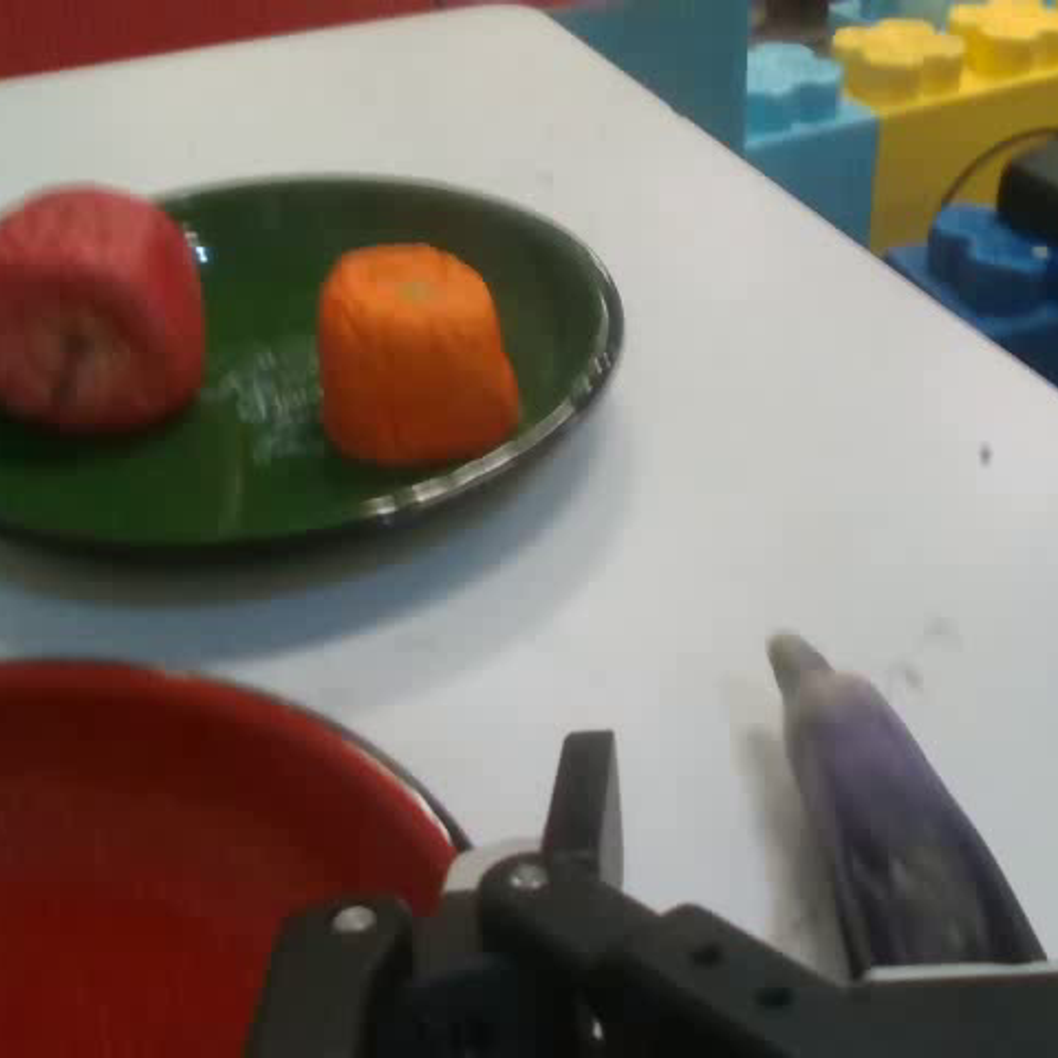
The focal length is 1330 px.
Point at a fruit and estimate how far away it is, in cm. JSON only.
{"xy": [82, 298], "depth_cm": 40.2}
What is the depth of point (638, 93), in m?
0.67
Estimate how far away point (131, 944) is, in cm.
28.1
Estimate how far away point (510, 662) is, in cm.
35.7
